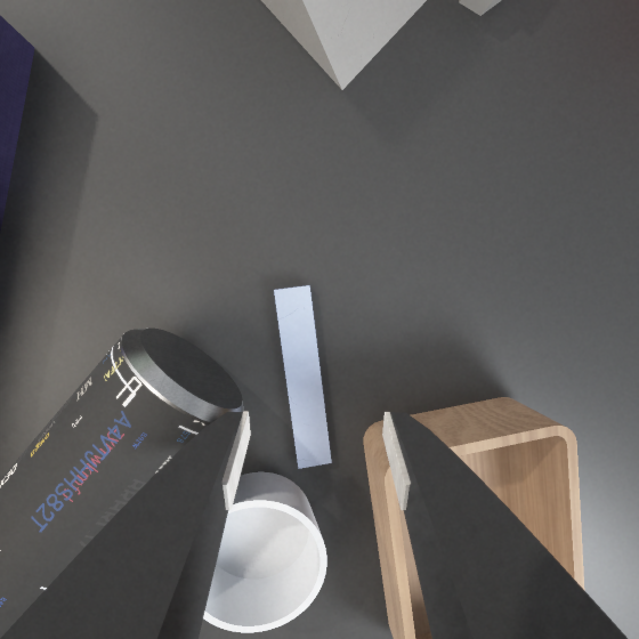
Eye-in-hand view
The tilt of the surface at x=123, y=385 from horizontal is 28 deg.
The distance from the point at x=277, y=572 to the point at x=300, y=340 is 11.2 centimetres.
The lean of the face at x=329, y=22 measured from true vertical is 48 deg.
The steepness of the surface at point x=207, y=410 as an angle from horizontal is 54 deg.
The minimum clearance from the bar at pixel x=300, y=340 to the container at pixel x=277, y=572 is 0.8 centimetres.
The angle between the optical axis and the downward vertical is 10 deg.
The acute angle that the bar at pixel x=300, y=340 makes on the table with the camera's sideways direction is 83 deg.
